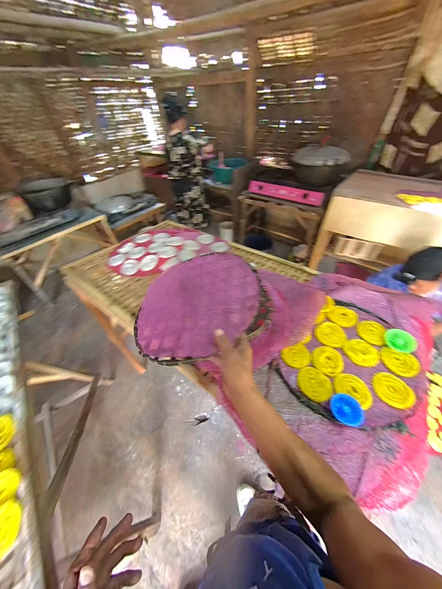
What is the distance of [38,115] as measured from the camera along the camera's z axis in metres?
1.745

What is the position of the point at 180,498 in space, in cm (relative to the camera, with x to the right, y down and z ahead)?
(-20.8, 105.3, 104.6)

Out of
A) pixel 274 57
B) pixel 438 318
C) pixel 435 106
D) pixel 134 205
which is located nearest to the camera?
pixel 438 318

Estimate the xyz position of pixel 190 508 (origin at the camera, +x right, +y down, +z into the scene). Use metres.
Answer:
(-0.152, 1.078, 1.017)

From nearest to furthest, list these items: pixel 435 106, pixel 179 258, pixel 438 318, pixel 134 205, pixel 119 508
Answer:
pixel 179 258 < pixel 119 508 < pixel 438 318 < pixel 435 106 < pixel 134 205

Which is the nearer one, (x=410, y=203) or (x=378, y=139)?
(x=410, y=203)

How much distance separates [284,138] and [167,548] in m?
3.149

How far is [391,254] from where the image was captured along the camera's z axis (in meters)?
1.522

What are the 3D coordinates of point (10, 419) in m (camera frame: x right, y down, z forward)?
(-0.548, 0.325, 0.525)

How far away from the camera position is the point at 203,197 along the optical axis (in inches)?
84.96

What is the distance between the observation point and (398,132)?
1504mm

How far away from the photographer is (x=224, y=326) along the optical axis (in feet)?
1.489

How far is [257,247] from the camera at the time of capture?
222.5 cm

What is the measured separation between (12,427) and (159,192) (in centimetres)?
260.9

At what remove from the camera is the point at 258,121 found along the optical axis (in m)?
2.088

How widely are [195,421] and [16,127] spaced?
274.2cm

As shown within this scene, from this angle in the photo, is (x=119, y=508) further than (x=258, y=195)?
No

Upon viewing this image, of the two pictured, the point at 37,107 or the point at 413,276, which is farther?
the point at 37,107

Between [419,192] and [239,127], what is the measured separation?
1.834m

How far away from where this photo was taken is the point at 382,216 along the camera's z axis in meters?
1.433

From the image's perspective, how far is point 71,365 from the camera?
1567mm

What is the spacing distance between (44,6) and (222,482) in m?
3.413

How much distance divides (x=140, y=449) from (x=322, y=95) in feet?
9.810
